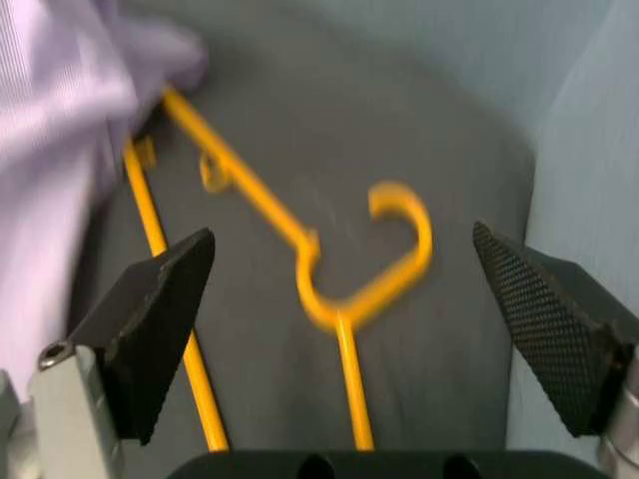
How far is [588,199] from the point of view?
9.03 inches

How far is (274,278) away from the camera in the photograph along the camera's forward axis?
0.877ft

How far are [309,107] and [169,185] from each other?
162 millimetres

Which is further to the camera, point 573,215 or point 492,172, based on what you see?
point 492,172

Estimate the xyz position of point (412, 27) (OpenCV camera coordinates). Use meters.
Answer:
(0.114, -0.190, 0.382)

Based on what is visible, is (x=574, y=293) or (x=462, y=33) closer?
(x=574, y=293)

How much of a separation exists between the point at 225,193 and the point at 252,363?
0.12 meters

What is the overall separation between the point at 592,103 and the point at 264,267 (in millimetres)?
286

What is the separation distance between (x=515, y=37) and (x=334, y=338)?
1.001 ft

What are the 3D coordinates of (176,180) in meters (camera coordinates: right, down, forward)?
(-0.128, -0.042, 0.296)

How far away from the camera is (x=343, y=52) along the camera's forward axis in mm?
418

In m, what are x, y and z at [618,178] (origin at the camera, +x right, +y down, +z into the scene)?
(0.195, -0.031, 0.207)

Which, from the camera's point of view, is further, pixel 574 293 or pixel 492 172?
pixel 492 172

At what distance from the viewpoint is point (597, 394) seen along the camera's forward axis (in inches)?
2.69

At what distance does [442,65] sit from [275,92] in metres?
0.20

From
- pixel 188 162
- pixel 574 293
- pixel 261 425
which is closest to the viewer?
pixel 574 293

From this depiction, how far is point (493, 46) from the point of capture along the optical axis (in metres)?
0.35

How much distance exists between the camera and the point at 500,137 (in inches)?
14.93

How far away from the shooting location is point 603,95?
0.25 meters

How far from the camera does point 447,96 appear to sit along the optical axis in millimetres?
404

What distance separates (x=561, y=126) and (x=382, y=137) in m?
0.17

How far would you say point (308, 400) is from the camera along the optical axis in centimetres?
23.2

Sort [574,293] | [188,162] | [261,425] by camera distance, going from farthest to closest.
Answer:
[188,162] > [261,425] > [574,293]
